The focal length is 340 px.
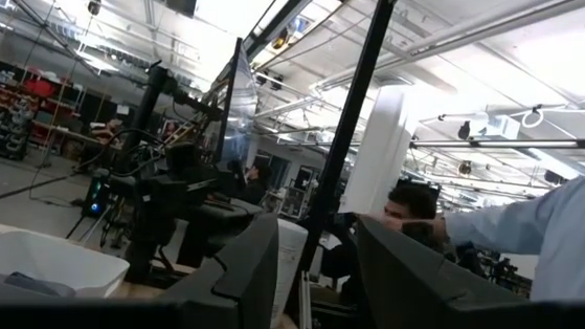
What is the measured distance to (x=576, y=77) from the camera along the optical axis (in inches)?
115.14

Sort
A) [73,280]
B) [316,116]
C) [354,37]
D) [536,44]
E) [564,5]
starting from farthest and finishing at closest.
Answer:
[316,116], [354,37], [536,44], [564,5], [73,280]

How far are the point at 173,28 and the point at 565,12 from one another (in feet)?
13.10

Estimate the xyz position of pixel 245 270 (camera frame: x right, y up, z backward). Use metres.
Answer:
(-0.010, -0.022, -0.069)

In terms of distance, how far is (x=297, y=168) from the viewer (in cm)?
425.3

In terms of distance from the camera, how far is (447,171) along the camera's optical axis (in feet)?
14.96

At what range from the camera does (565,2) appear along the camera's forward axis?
2.15 meters

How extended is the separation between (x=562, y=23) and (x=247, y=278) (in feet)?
10.74

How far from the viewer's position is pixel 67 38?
157.60 inches

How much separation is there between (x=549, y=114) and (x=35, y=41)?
5.71 metres

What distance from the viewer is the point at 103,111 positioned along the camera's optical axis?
406.5 centimetres

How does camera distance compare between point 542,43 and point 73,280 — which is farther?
point 542,43

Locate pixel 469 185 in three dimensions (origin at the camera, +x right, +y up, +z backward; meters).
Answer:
(2.293, -0.279, -4.404)

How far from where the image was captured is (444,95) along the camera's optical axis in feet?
12.70

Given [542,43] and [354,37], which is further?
[354,37]

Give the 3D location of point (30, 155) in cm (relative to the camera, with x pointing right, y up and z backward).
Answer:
(-295.8, 10.1, -374.7)

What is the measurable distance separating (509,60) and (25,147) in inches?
197.47

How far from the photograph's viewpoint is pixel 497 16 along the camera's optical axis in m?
2.46

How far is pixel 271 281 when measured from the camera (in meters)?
0.09

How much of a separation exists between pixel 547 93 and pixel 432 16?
55.11 inches

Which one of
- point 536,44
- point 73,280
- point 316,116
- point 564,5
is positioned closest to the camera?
point 73,280

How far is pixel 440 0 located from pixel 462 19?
0.933 ft
